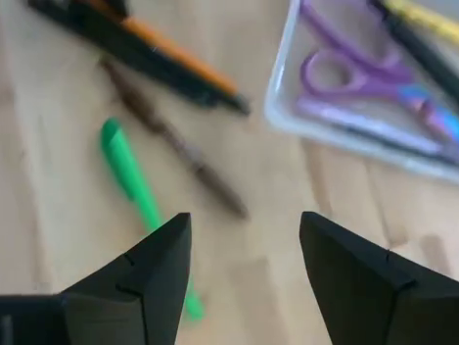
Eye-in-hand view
To line the gripper up with the thin brown pen at (177,147), it needs to move 42mm left.
Moving straight along its axis, the tool tip reaches the level of the thin brown pen at (177,147) after 112mm.
The TCP must translate sideways to align with the glossy green marker at (139,197), by 64mm left.
Only counting the approach direction, the glossy green marker at (139,197) is forward of the fingertip plane by 89mm.
